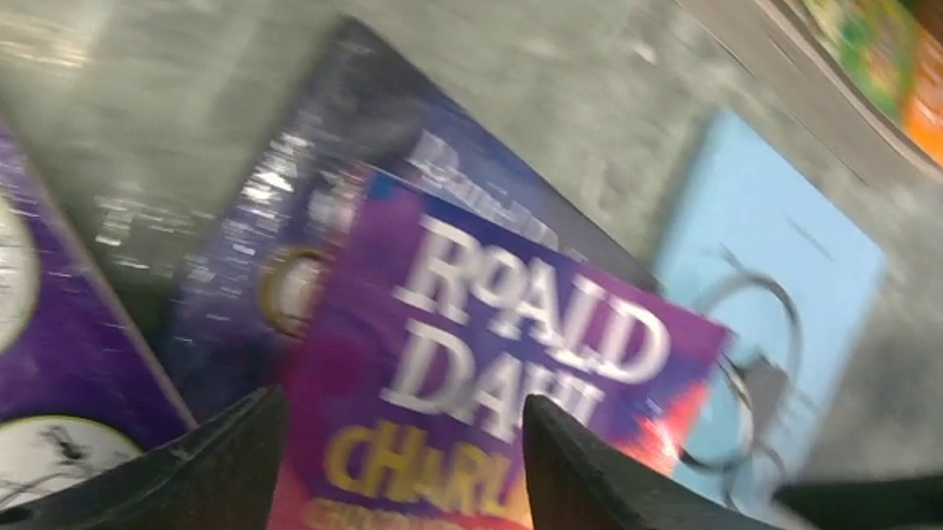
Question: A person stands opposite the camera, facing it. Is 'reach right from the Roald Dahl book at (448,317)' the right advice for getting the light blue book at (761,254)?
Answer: No

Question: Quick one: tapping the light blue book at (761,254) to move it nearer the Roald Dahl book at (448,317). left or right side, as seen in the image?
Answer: Right

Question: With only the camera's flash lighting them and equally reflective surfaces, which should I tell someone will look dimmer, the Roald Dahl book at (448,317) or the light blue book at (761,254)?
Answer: The light blue book

